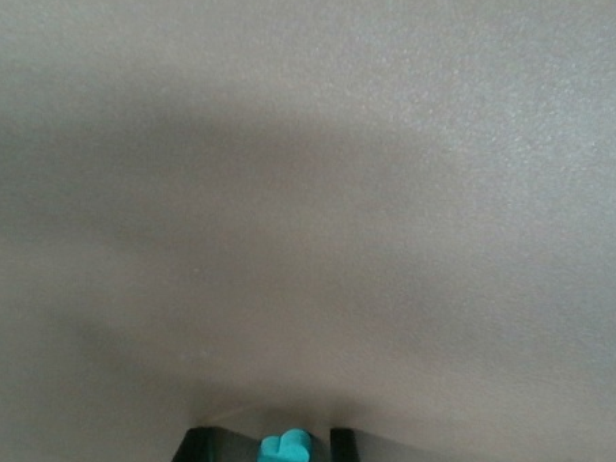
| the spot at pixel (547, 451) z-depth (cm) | 15.3 |
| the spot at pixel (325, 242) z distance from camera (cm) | 14.3 |
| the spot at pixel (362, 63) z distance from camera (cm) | 13.4 |
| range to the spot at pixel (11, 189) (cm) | 14.1 |
